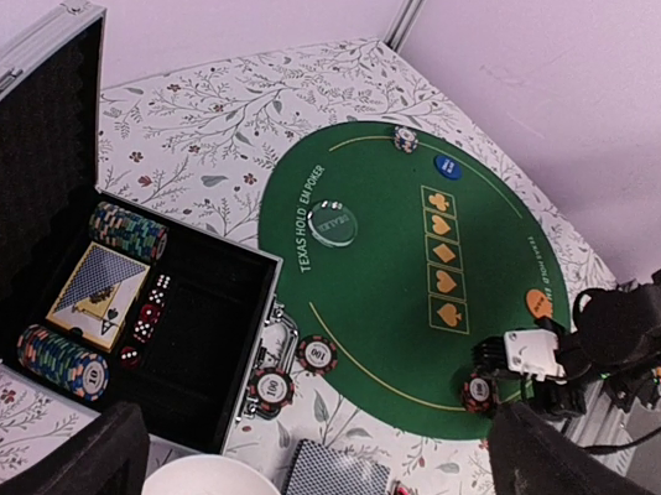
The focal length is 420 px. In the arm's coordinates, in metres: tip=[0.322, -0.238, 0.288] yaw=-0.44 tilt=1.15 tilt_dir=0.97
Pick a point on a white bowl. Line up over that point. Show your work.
White bowl: pixel (198, 488)
Where the gripper would land: (215, 474)
Error right in the picture ≈ -0.011 m
Error up in the picture ≈ -0.012 m
Picture right, in the arm's axes = (cos(yaw), sin(yaw)) = (cos(-0.44), sin(-0.44)) = (0.905, -0.426)
Picture up, in the arm's axes = (-sin(yaw), cos(yaw)) = (0.426, 0.905)
Move = error right × picture right + error up × picture up = -0.011 × (0.905, -0.426) + (-0.012) × (0.426, 0.905) = (-0.015, -0.006) m
Goal = tip + move = (0.322, -0.238) + (-0.015, -0.006) = (0.307, -0.244) m
Distance to move = √((-0.015)² + (-0.006)²) = 0.016 m
Lined up to begin with (within 0.02 m)? 0.016 < 0.02, so yes
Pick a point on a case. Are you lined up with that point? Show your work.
Case: pixel (14, 194)
Where the gripper would land: (215, 474)
Error right in the picture ≈ -0.179 m
Error up in the picture ≈ 0.150 m
Picture right, in the arm's axes = (cos(yaw), sin(yaw)) = (cos(-0.44), sin(-0.44)) = (0.905, -0.426)
Picture up, in the arm's axes = (-sin(yaw), cos(yaw)) = (0.426, 0.905)
Move = error right × picture right + error up × picture up = -0.179 × (0.905, -0.426) + 0.150 × (0.426, 0.905) = (-0.098, 0.212) m
Goal = tip + move = (0.322, -0.238) + (-0.098, 0.212) = (0.224, -0.026) m
Distance to move = √((-0.098)² + 0.212²) = 0.234 m
Lined up (within 0.02 m)? 0.234 ≥ 0.02, so no
